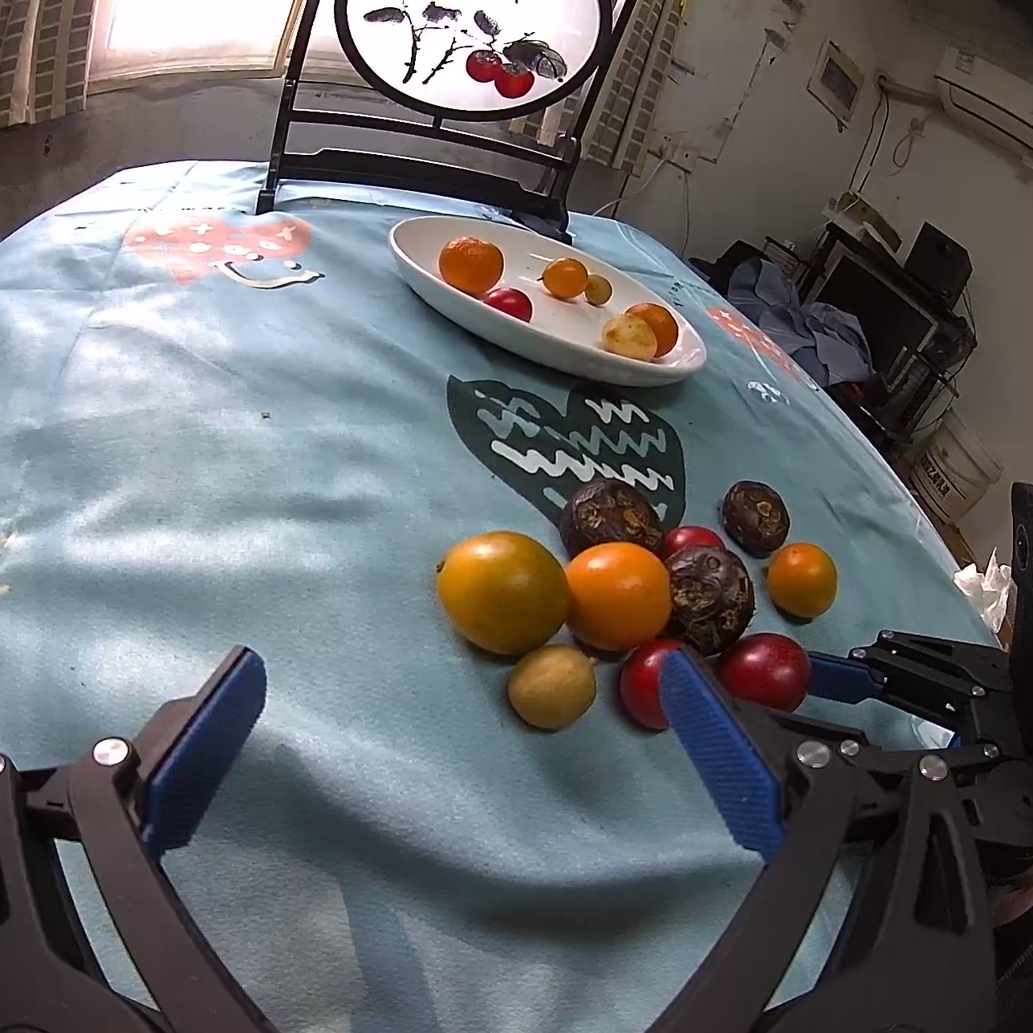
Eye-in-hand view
Q1. Not the length, the width: how wide is the small round yellow-brown fruit at <551, 682>?
Options: 4.6 cm | 2.6 cm
A1. 2.6 cm

Q2. Distance of the red tomato at <766, 668> from the lens?
Options: 24.6 cm | 4.7 cm | 8.2 cm | 14.2 cm
A2. 14.2 cm

